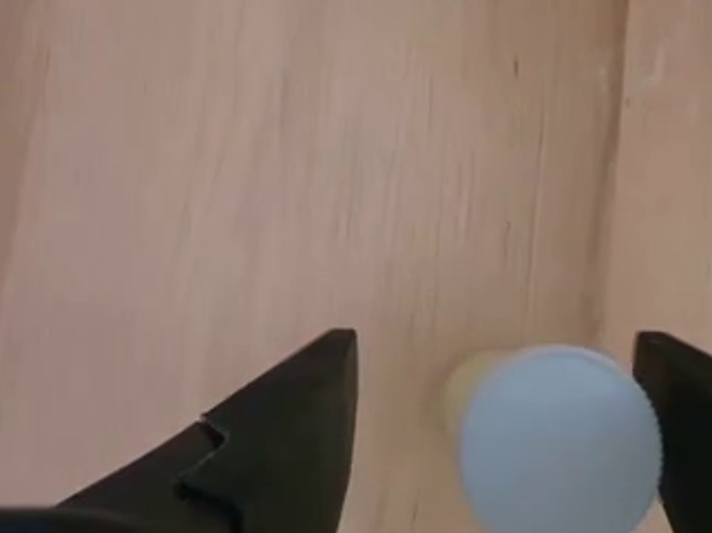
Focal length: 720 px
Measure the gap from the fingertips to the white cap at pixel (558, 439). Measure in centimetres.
2.5 centimeters
